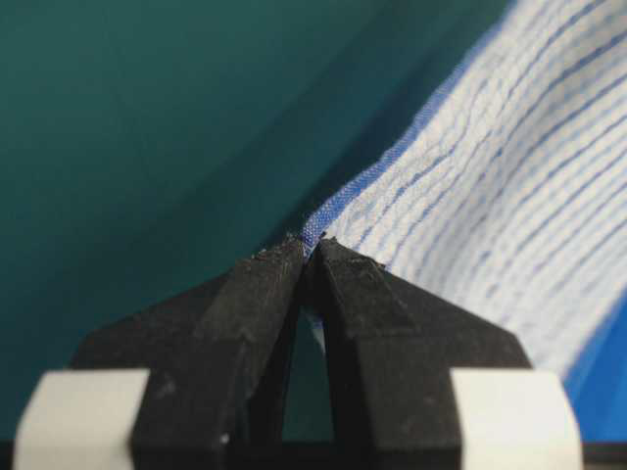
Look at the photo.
What's the depth to point [162, 381]? about 8 centimeters
What's the depth to point [181, 377]? about 8 centimeters
What's the depth to point [452, 409]? about 7 centimeters
